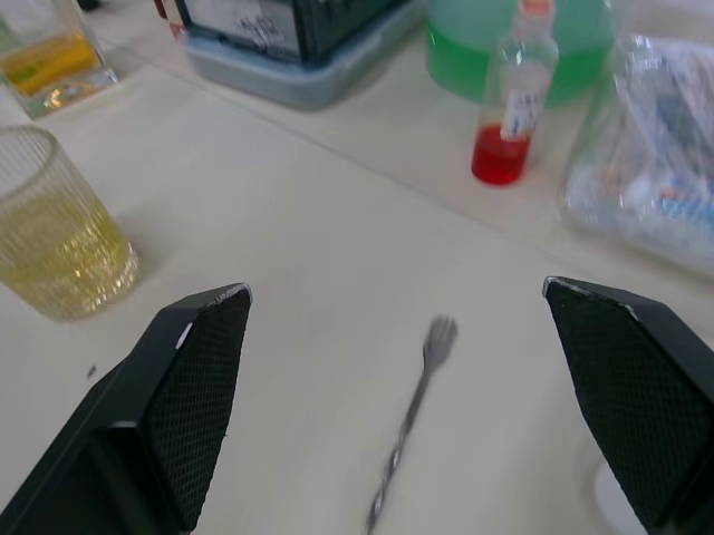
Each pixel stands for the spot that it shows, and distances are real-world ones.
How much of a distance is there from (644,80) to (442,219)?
6.74 inches

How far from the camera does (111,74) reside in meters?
0.43

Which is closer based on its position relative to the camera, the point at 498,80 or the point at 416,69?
the point at 498,80

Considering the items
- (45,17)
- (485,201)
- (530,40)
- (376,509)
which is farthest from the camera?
(45,17)

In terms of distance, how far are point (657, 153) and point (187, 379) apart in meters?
0.29

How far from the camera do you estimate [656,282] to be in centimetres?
25.6

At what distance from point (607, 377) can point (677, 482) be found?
0.75 inches

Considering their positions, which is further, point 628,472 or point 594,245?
point 594,245

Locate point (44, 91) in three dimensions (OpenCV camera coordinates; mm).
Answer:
(-285, -159, 394)

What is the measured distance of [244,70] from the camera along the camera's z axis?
1.247ft

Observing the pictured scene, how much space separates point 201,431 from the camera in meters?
0.07

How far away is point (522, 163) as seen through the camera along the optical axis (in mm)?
305

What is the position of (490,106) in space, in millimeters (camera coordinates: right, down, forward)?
(86, -102, 278)

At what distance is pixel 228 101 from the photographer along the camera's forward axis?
1.319ft

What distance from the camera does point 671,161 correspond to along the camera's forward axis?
0.825 ft

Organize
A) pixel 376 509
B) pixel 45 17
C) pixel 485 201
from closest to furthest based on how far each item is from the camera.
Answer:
pixel 376 509
pixel 485 201
pixel 45 17

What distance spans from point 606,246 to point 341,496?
21.5 cm

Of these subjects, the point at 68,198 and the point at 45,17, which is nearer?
the point at 68,198

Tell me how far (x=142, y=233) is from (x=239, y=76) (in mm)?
176

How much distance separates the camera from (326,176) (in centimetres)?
33.1

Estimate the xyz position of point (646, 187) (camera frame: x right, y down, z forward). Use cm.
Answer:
(16.2, -4.3, 24.0)

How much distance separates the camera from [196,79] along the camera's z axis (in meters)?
0.43

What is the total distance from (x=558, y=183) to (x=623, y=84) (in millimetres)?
80
